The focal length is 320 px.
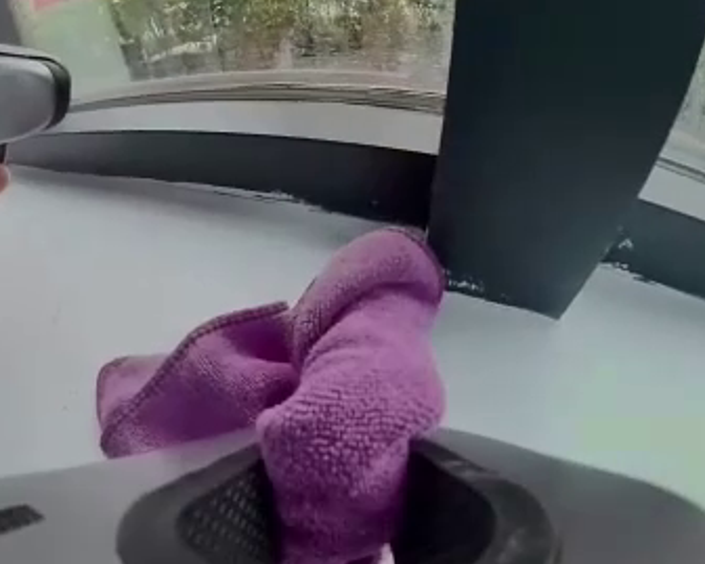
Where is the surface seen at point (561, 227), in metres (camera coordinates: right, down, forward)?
(0.082, -0.020, 0.110)

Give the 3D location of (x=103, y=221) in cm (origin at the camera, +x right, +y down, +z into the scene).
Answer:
(-21.4, -4.9, 22.7)

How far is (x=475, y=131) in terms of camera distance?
0.320ft

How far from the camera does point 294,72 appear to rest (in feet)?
0.763

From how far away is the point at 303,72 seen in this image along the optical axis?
0.756 feet

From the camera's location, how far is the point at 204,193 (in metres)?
0.234

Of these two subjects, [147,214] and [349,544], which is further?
[147,214]

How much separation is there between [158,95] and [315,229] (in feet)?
0.864

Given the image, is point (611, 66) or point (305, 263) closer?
point (611, 66)

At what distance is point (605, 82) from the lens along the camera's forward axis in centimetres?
6.9

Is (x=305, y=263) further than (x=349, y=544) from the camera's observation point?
Yes

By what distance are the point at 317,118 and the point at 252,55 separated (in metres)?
0.124

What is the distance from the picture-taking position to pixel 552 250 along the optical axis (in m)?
0.120

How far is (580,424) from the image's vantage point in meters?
0.115

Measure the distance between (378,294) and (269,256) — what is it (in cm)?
9.6

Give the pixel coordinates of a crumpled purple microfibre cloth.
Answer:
(338,395)

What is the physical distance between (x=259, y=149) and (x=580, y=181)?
18.1 cm

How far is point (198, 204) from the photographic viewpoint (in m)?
0.227
